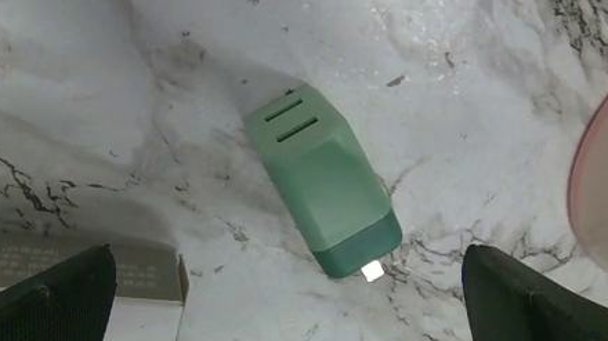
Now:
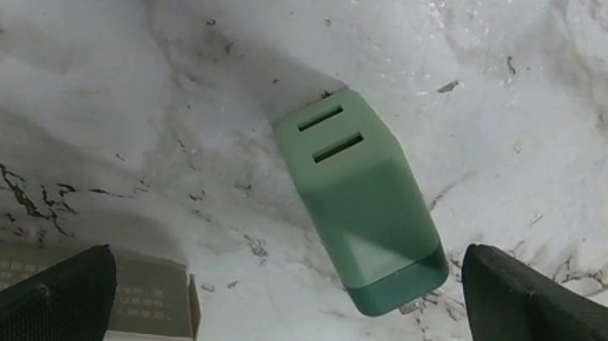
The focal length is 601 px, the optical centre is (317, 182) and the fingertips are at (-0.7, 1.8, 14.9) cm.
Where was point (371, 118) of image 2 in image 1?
[326, 106]
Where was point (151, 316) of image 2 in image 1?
[144, 286]
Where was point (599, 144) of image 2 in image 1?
[536, 127]
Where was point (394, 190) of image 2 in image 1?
[346, 160]
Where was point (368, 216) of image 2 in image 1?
[326, 186]
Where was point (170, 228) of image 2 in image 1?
[160, 217]
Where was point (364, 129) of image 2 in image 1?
[319, 114]
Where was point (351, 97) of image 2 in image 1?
[310, 92]
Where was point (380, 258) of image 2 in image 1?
[340, 224]
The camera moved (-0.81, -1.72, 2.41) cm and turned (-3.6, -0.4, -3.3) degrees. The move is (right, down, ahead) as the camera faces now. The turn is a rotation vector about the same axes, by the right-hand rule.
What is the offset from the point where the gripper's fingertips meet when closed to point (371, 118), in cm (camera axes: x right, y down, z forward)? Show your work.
Match in image 1: (326, 106)
Lens distortion: small
Without the rotation = (326, 106) rotated by (3.6, 0.4, 3.3) degrees = (336, 68)
Disparity in y = 68 − 118 = -50 px
Pixels from centre = 68 − 182 = -114 px
Depth = (focal length × move down − pixels from centre × move ahead) / disparity = (601 × (-1.72) − (-114) × 2.41) / (-50) = (-1033.72 − (-274.74)) / (-50) = -758.98 / (-50) = 15.2 cm
Right of the camera = (x − centre x) × depth / focal length = (371 − 317) × 15.2 / 601 = 1.4 cm
Down from the camera = (y − centre y) × depth / focal length = (118 − 182) × 15.2 / 601 = -1.6 cm
Offset = (right, down, depth) − fingertips = (1.4, -1.6, 15.2) − (-0.7, 1.8, 14.9) = (2.1, -3.4, 0.3) cm
Between the fingers? no
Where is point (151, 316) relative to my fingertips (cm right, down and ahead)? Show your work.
Match in image 1: (144, 286)
Lens distortion: small
Without the rotation = (144, 286) rotated by (3.6, 0.4, 3.3) degrees = (145, 237)
Disparity in y = 237 − 316 = -79 px
Pixels from centre = 237 − 182 = 55 px
Depth = (focal length × move down − pixels from centre × move ahead) / disparity = (601 × (-1.72) − 55 × 2.41) / (-79) = (-1033.72 − 132.55) / (-79) = -1166.27 / (-79) = 14.8 cm
Right of the camera = (x − centre x) × depth / focal length = (151 − 317) × 14.8 / 601 = -4.1 cm
Down from the camera = (y − centre y) × depth / focal length = (316 − 182) × 14.8 / 601 = 3.3 cm
Offset = (right, down, depth) − fingertips = (-4.1, 3.3, 14.8) − (-0.7, 1.8, 14.9) = (-3.4, 1.5, -0.1) cm
Between the fingers? maybe
